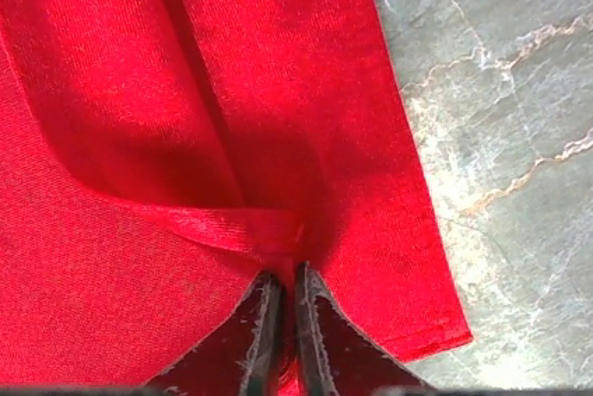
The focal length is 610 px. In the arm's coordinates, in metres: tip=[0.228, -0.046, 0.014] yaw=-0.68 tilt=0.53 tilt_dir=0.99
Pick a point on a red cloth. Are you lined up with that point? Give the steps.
Red cloth: pixel (52, 105)
Spot straight below the gripper: (290, 266)
Gap right in the picture: about -0.058 m
Gap up in the picture: about 0.041 m
Picture right, in the arm's axes = (cos(yaw), sin(yaw)) = (cos(-0.68), sin(-0.68)) = (0.778, -0.629)
Picture up, in the arm's axes = (-sin(yaw), cos(yaw)) = (0.629, 0.778)
Move = gap right * picture right + gap up * picture up = -0.058 * (0.778, -0.629) + 0.041 * (0.629, 0.778) = (-0.019, 0.068) m
Target = tip + move = (0.228, -0.046) + (-0.019, 0.068) = (0.209, 0.022) m
Length of the move = sqrt((-0.019)^2 + 0.068^2) = 0.071 m
Lined up (within 0.02 m)? 0.071 >= 0.02, so no
